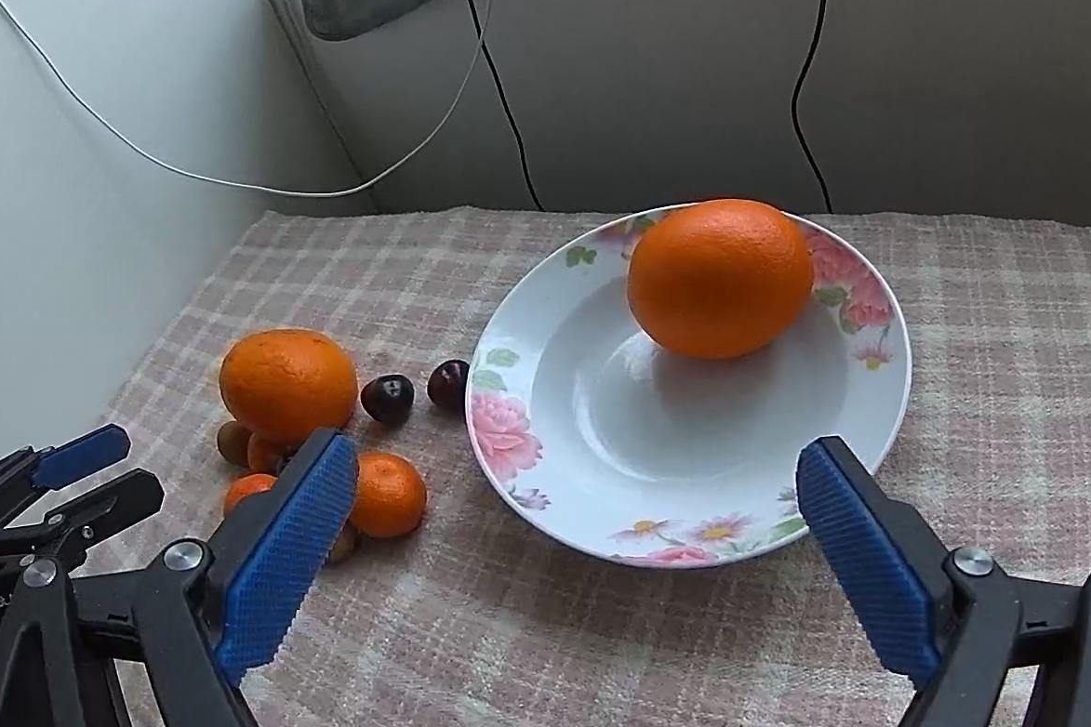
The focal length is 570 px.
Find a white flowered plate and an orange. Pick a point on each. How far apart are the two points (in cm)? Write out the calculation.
White flowered plate: pixel (638, 455), depth: about 22.1 cm
Orange: pixel (720, 278), depth: about 20.7 cm
Gap across the image: about 7.6 cm
Depth gap = 22.1 - 20.7 = 1.4 cm
Distance = sqrt(gap across the image^2 + depth gap^2) = sqrt(7.6^2 + 1.4^2) = 7.7 cm
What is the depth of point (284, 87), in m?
0.52
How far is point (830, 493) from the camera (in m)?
0.09
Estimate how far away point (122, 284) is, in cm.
37.9
